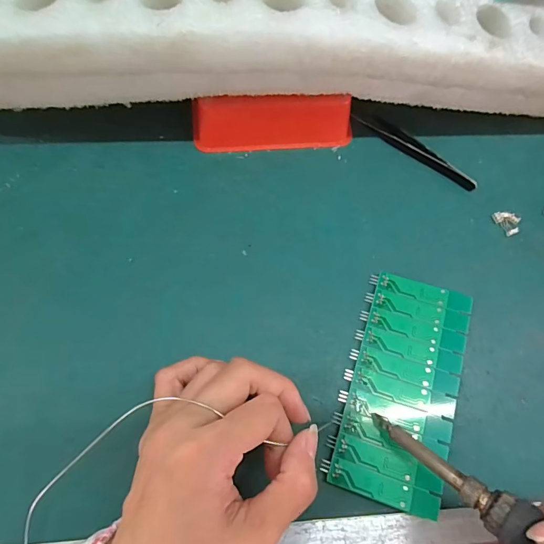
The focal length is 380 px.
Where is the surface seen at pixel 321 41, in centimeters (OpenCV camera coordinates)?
(2.9, -13.8, 22.7)

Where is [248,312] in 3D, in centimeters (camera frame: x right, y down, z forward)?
(-1.7, 2.8, 26.3)

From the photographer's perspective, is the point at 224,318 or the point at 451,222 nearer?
the point at 224,318

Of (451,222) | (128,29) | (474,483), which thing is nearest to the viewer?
(474,483)

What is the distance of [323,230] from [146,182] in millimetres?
142

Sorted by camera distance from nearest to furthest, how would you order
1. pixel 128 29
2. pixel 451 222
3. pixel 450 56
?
1. pixel 128 29
2. pixel 450 56
3. pixel 451 222

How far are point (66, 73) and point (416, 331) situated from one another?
0.28 m

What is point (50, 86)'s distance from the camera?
0.843ft

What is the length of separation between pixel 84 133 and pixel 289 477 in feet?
0.94

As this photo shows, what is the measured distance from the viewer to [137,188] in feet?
0.95

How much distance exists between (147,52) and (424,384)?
26.2cm

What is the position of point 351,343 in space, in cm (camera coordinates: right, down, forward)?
(5.4, 4.8, 25.6)

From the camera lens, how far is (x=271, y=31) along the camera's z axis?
219 mm

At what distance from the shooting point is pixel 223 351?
0.819 feet

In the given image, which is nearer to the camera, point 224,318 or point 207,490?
point 207,490

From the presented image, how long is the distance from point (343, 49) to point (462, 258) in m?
0.17

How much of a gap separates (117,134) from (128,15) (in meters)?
0.11

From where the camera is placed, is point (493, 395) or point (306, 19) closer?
point (306, 19)

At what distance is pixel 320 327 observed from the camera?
0.26 metres

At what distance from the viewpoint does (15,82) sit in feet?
0.83

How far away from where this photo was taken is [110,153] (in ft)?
0.99

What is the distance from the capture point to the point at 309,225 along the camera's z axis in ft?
0.95

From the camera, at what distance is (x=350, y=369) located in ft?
0.82
